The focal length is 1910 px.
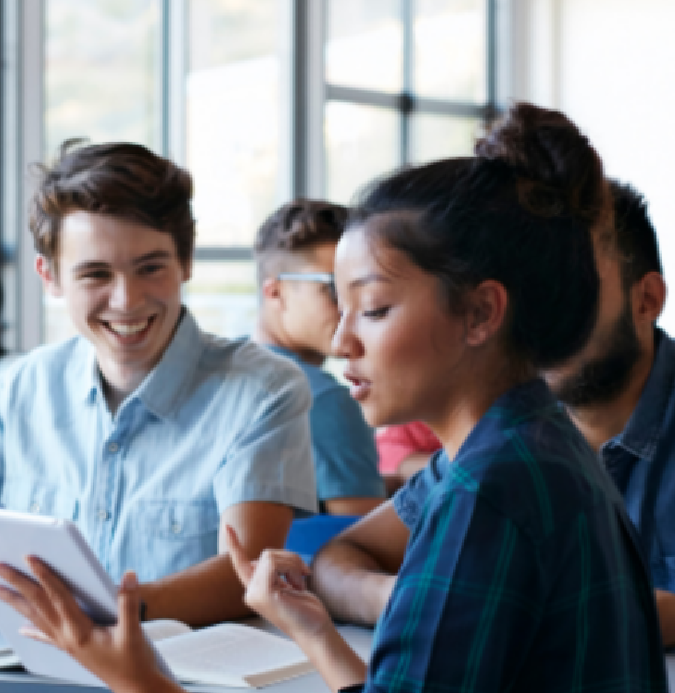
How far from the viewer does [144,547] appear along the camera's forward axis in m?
2.52

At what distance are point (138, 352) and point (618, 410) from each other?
661mm

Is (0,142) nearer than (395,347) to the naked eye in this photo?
No

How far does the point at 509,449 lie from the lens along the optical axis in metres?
1.50

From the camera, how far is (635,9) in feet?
32.7

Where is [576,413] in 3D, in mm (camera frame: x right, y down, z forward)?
(285, 80, 2289)

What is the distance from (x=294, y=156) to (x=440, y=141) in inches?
71.3

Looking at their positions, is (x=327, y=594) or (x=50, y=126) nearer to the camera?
(x=327, y=594)

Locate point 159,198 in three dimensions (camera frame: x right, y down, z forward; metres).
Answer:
(-0.24, -0.20, 2.53)

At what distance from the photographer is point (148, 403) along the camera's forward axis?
8.31 ft

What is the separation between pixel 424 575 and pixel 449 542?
0.03 m

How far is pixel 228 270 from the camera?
778 cm

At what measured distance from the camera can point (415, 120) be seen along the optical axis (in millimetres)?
9454

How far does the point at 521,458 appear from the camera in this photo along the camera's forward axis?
1498 mm

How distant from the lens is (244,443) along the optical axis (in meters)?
2.49

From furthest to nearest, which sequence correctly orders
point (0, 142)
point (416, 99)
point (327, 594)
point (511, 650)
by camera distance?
point (416, 99) → point (0, 142) → point (327, 594) → point (511, 650)

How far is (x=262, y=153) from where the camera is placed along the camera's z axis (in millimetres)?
8007

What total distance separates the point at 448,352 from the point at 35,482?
3.80 feet

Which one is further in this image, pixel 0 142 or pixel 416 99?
pixel 416 99

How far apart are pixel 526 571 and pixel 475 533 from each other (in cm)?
5

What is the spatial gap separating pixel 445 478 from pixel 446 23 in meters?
8.47

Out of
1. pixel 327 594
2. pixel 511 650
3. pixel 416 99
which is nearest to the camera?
pixel 511 650

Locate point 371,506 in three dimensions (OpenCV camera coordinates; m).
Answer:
(0.06, 0.29, 3.43)
